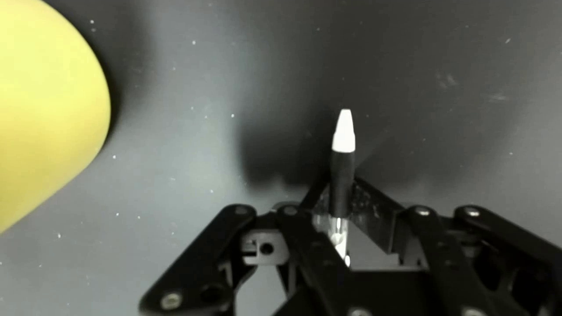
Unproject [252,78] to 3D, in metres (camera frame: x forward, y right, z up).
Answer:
(0.148, -0.014, 0.037)

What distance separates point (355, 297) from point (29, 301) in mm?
205

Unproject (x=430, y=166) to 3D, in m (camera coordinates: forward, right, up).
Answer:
(0.170, 0.078, -0.003)

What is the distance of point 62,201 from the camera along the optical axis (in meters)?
0.164

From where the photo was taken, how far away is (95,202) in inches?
6.53

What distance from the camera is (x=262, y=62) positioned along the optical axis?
0.146 metres

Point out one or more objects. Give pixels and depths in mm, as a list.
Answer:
- pen (342, 163): 153 mm

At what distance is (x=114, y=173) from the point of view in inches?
6.31

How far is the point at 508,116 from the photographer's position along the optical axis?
0.536 feet

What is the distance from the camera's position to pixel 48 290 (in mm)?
185

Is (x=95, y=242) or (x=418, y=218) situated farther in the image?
(x=95, y=242)

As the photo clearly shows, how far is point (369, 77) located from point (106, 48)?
0.386ft

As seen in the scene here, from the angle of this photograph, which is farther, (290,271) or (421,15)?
(421,15)

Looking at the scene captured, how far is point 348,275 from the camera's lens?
8.3cm

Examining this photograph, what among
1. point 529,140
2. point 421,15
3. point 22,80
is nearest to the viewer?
point 22,80

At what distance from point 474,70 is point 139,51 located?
0.155 meters

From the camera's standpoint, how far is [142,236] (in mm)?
175

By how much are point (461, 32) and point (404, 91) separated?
3.5cm
